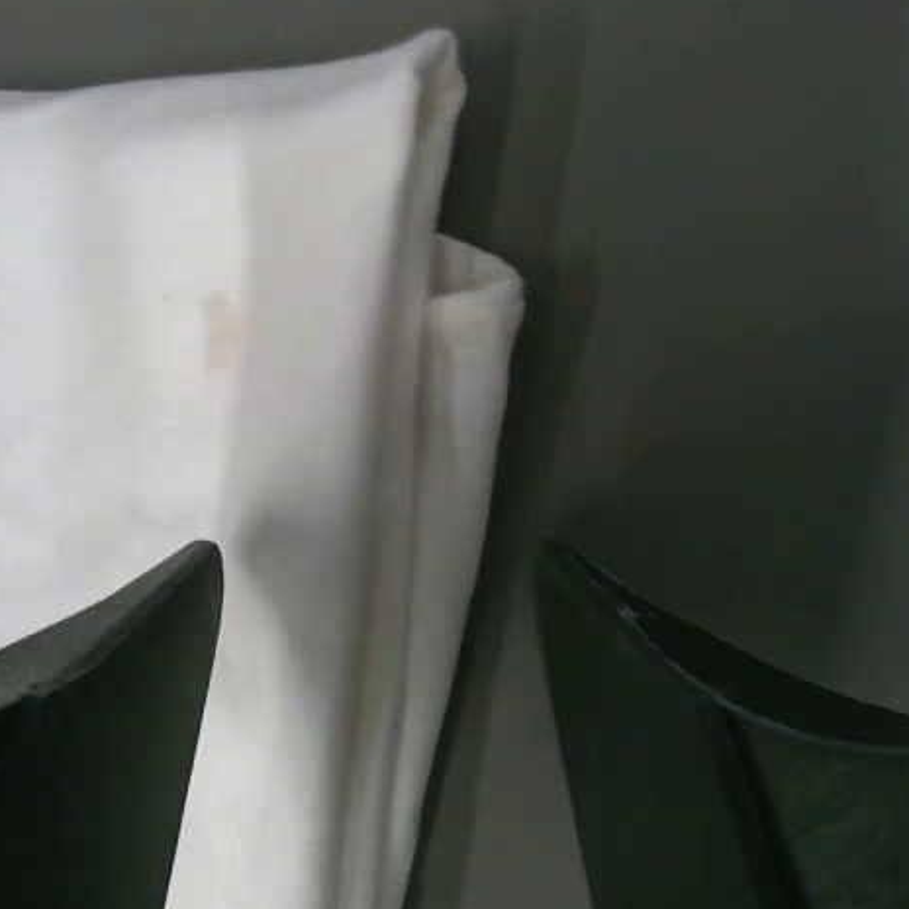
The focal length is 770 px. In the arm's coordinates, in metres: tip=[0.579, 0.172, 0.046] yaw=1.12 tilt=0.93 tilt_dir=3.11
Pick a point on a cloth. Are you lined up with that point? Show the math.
Cloth: pixel (65, 271)
Spot straight below the gripper: (378, 557)
Error right in the image ≈ -0.082 m
Error up in the image ≈ 0.061 m
Image right, in the arm's axes = (cos(yaw), sin(yaw)) = (cos(1.12), sin(1.12)) = (0.436, 0.900)
Image up, in the arm's axes = (-sin(yaw), cos(yaw)) = (-0.900, 0.436)
Move = error right · image right + error up · image up = -0.082 · (0.436, 0.900) + 0.061 · (-0.900, 0.436) = (-0.091, -0.047) m
Target = tip + move = (0.579, 0.172) + (-0.091, -0.047) = (0.488, 0.125) m
Length of the move = √((-0.091)² + (-0.047)²) = 0.102 m
Lined up (within 0.02 m)? 0.102 ≥ 0.02, so no
